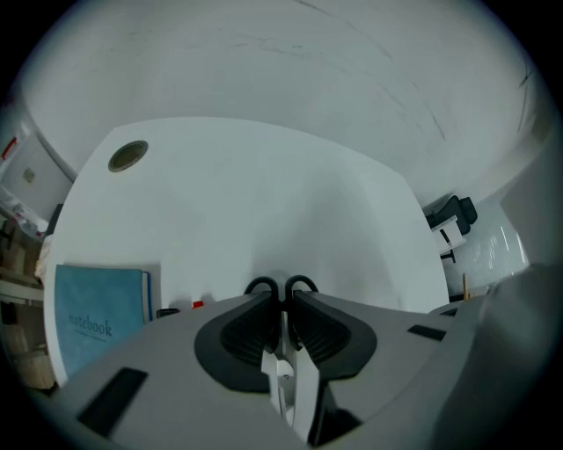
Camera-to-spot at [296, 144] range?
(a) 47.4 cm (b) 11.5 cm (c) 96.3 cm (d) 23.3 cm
d
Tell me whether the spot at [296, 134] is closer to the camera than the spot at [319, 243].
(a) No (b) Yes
a
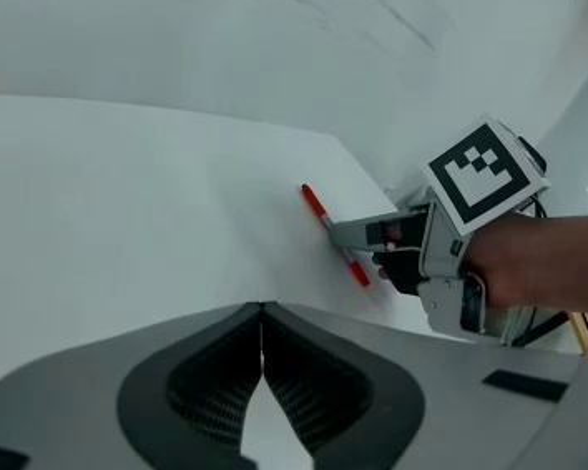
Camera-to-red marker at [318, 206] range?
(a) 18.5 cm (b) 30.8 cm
b
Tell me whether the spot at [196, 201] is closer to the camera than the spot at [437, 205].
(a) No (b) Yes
a
